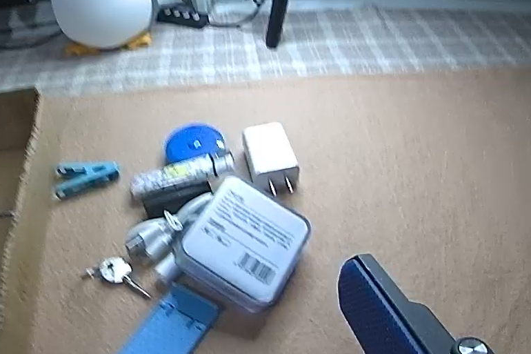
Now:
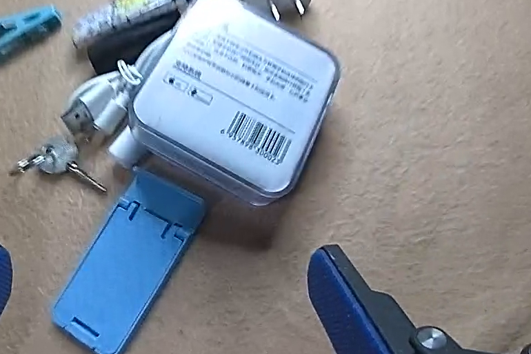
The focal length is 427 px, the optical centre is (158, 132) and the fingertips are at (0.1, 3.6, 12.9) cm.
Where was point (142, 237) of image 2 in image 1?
[174, 327]
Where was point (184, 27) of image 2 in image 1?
[216, 198]
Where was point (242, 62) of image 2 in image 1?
[250, 222]
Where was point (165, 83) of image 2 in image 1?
[202, 232]
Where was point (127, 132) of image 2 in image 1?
[170, 259]
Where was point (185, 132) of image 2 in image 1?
[212, 262]
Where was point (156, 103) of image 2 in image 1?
[197, 243]
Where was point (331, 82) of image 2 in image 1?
[304, 238]
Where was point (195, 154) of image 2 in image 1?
[217, 276]
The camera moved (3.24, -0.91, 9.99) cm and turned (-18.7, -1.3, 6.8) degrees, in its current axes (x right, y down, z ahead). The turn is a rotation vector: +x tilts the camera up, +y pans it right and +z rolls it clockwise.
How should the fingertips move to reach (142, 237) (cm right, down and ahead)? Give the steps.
Same point in image 1: (174, 327)
Lens distortion: too large to triangulate
Depth by eye: about 17.4 cm
Right of the camera = (x - centre x) * depth / focal length = (142 - 158) * 17.4 / 427 = -0.7 cm
Down from the camera = (y - centre y) * depth / focal length = (237 - 132) * 17.4 / 427 = 4.3 cm
From the fingertips = (right, down, depth) - fingertips = (-0.7, 4.3, 17.4) - (0.1, 3.6, 12.9) = (-0.8, 0.7, 4.5) cm
Is that point where the fingertips would close? no
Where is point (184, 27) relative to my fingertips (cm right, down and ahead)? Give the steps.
Same point in image 1: (216, 198)
Lens distortion: small
With the camera's turn undone = (216, 198) rotated by (18.7, 1.3, -6.8) degrees = (225, 50)
Shift in x = 225 - 184 = 41 px
Pixels from centre = 225 - 158 = 67 px
Depth = (focal length * move right - pixels from centre * move ahead) / shift = (427 * 3.24 - 67 * 9.99) / 41 = (1383.48 - 669.33) / 41 = 714.15 / 41 = 17.4 cm
Right of the camera = (x - centre x) * depth / focal length = (184 - 158) * 17.4 / 427 = 1.1 cm
Down from the camera = (y - centre y) * depth / focal length = (27 - 132) * 17.4 / 427 = -4.3 cm
From the fingertips = (right, down, depth) - fingertips = (1.1, -4.3, 17.4) - (0.1, 3.6, 12.9) = (1.0, -7.9, 4.5) cm
Is that point where the fingertips would close? no
